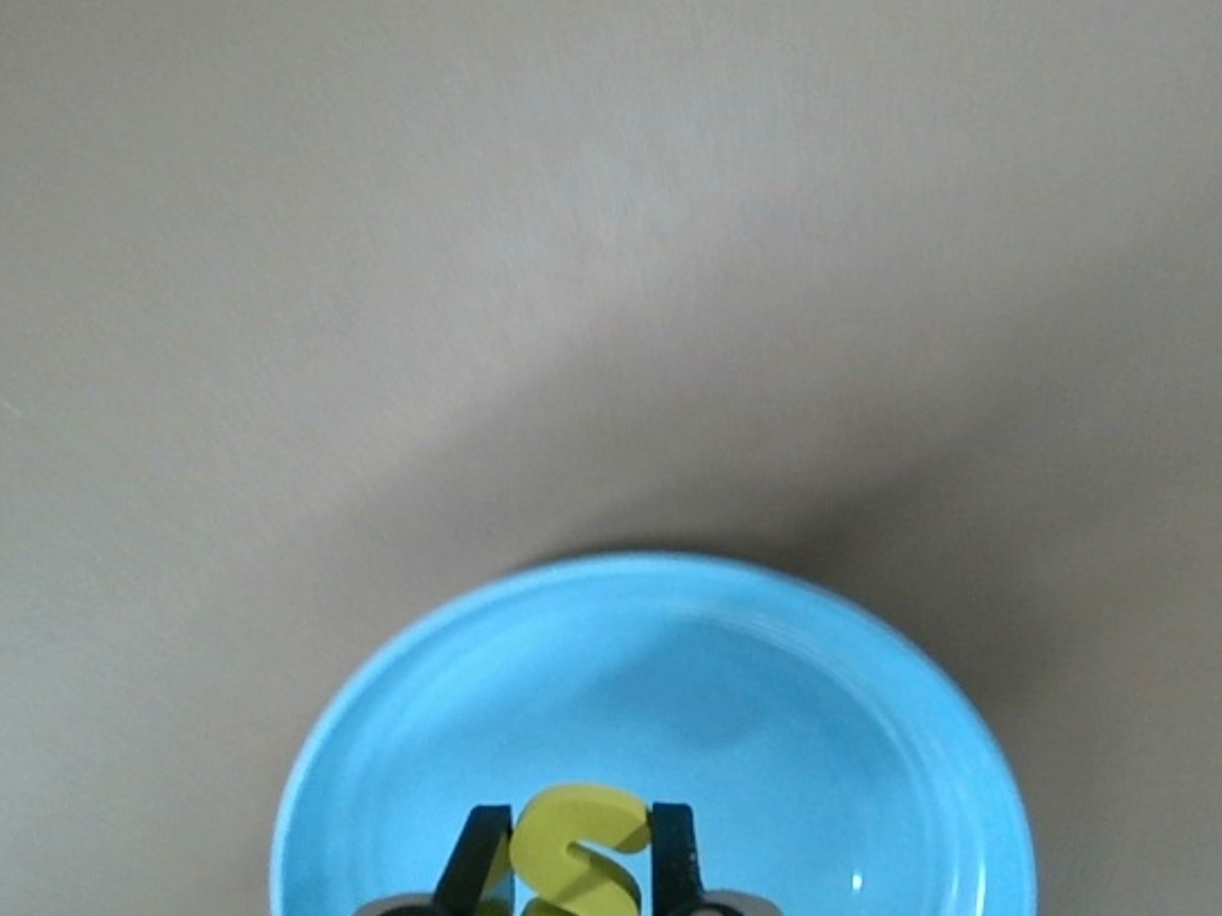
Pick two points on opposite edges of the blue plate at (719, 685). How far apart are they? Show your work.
Physical size ≈ 17.5 cm
Edges: (309, 742), (1016, 792)
Size in pixels = √((1016 - 309)² + (792 - 742)²) = 709 px
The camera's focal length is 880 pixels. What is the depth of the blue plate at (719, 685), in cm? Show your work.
Distance = focal length × physical size / size in pixels = 880 × 17.5 / 709 = 21.7 cm
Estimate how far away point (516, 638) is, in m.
0.22
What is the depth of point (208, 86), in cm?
20.8
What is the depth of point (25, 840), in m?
0.25
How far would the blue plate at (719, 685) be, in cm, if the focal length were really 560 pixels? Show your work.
Distance = focal length × physical size / size in pixels = 560 × 17.5 / 709 = 13.8 cm
